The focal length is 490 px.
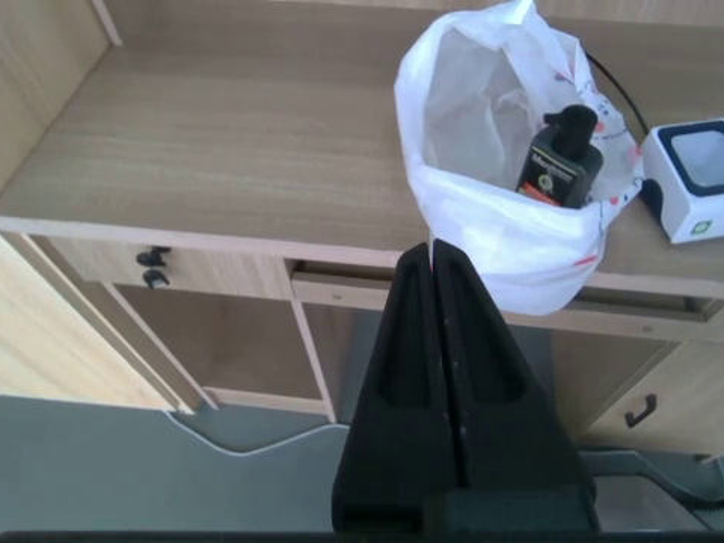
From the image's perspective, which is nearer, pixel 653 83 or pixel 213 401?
pixel 653 83

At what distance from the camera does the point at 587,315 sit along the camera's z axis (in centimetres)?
55.4

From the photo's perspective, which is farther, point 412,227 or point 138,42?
point 138,42

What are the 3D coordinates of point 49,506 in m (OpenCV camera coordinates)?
(-0.606, 0.455, 0.985)

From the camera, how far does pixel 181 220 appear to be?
50.6cm

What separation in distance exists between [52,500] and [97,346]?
451 mm

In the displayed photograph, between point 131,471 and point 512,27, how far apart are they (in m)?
1.031

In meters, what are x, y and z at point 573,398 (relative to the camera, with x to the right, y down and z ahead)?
(0.394, 0.237, 0.912)

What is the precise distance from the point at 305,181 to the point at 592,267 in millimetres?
295

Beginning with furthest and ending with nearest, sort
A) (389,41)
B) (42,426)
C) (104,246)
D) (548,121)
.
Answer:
(42,426) → (389,41) → (104,246) → (548,121)

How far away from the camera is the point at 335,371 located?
943 millimetres

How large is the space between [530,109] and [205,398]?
814mm

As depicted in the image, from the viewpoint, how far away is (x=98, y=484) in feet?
3.294

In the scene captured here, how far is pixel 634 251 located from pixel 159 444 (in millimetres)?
969

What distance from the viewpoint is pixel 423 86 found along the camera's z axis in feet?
1.780

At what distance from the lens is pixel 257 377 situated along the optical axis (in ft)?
3.233

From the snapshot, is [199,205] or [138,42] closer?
[199,205]

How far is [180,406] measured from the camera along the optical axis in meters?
1.026

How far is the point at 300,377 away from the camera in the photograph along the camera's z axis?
984mm

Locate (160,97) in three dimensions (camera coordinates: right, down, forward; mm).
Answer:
(-244, -212, 622)

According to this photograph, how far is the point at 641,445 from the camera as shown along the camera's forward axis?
89.5 centimetres

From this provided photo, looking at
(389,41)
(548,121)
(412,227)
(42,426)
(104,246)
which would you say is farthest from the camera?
(42,426)

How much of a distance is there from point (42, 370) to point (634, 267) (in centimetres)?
93.2
